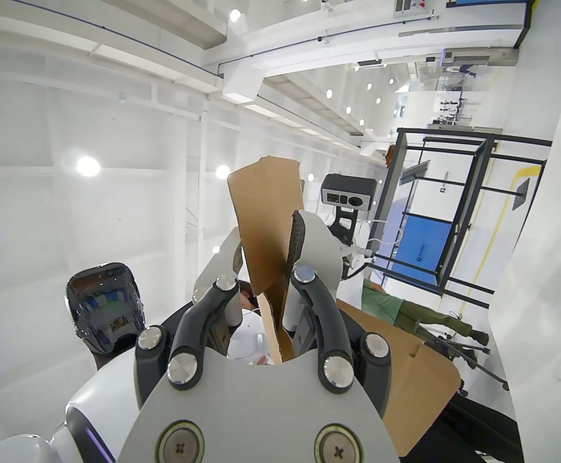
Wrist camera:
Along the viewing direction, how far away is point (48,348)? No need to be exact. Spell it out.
two hundred fifty-seven centimetres
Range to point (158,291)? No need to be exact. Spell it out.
three hundred forty-five centimetres
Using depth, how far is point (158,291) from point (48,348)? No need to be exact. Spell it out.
one hundred fifty-one centimetres
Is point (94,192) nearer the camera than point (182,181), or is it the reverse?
point (94,192)
